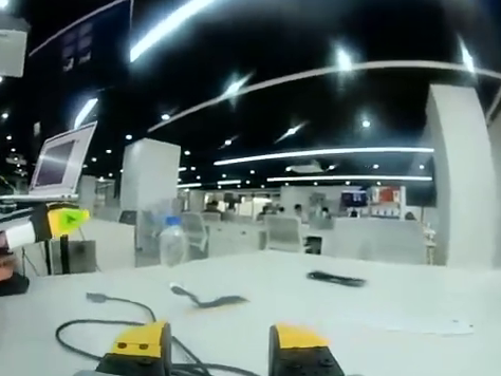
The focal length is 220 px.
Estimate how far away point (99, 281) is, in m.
0.40
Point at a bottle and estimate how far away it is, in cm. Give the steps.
Pixel: (173, 241)
Edges: (173, 217), (173, 265)
Apparent span = 265 - 217 = 48 px
Real span ≈ 9.8 cm
Distance = focal length × real span / apparent span = 220 × 9.8 / 48 = 44.9 cm
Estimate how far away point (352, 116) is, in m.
3.23
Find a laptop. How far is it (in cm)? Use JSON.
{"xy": [62, 153], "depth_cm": 58.9}
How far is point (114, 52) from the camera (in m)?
0.48
